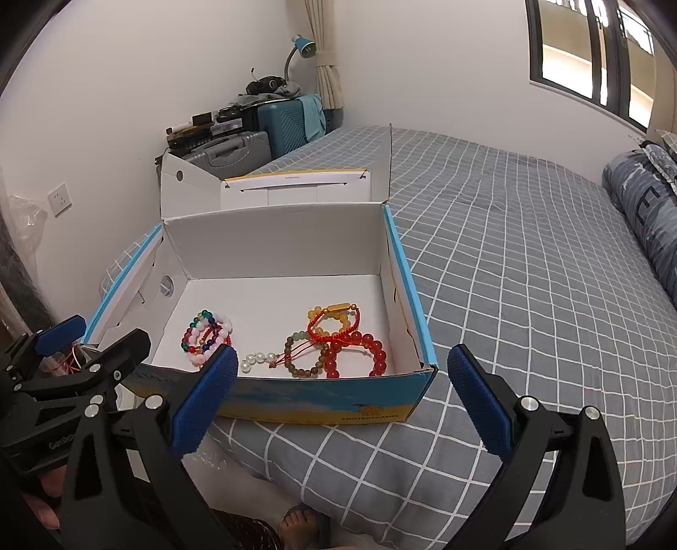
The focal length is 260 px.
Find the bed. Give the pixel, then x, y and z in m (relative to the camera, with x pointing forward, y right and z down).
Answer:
(528, 262), at (0.423, 0.360, -0.025)

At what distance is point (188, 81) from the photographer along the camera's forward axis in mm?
712

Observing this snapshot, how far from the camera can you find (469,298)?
0.35 m

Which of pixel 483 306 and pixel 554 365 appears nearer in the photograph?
pixel 554 365

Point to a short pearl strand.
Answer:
(256, 361)

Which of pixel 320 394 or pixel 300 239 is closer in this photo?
pixel 320 394

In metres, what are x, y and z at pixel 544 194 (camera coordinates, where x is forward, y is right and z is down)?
(0.709, 0.718, -0.294)

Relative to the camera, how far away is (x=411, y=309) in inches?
7.99

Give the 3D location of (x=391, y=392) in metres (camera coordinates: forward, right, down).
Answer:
(0.174, 0.033, 0.085)

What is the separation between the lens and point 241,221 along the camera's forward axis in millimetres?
333

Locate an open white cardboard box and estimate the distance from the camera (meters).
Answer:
[275,237], 0.352 meters

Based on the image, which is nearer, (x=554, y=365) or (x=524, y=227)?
(x=554, y=365)

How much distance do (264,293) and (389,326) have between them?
18.6 centimetres

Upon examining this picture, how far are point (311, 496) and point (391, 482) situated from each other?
7.9 centimetres

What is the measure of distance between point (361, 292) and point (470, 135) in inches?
43.28

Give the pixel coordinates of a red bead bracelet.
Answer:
[359, 351]

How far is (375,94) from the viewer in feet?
3.63

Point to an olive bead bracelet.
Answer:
(300, 353)

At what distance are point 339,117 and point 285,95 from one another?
0.39m

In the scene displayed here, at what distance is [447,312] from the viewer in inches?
13.22

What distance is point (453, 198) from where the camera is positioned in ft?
2.17

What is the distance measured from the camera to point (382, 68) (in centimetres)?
99.5
